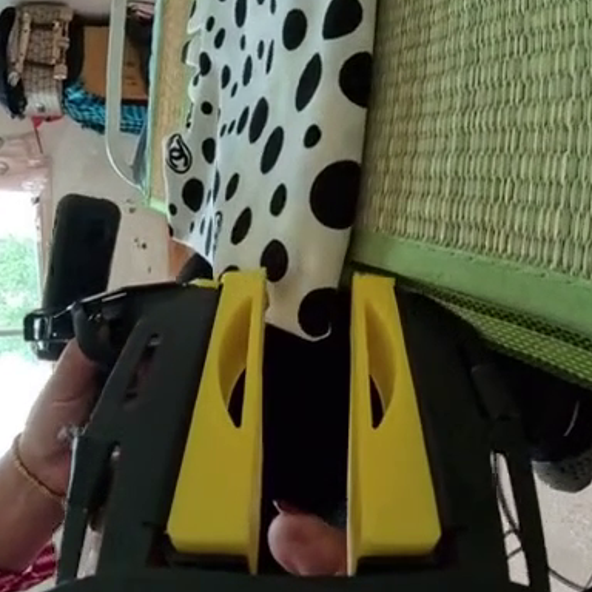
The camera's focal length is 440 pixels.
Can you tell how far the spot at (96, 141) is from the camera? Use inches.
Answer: I'd say 106.9 in.
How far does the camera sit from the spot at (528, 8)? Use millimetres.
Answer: Somewhere near 111 mm.
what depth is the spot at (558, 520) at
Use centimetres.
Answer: It's 68.9 cm away.
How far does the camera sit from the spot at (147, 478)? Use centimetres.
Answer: 6.8 cm or so.
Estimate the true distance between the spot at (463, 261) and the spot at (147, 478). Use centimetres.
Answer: About 12.1 cm apart.
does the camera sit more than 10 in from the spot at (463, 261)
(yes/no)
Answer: No.
